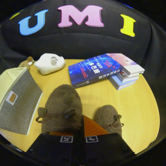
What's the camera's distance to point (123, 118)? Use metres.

0.241

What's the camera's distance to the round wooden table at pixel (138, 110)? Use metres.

0.256

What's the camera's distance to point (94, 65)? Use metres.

0.384

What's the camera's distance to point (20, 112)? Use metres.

0.173

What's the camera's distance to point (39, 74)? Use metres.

0.449

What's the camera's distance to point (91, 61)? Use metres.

0.421

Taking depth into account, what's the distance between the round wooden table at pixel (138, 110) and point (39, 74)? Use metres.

0.615

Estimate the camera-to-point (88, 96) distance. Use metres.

0.333

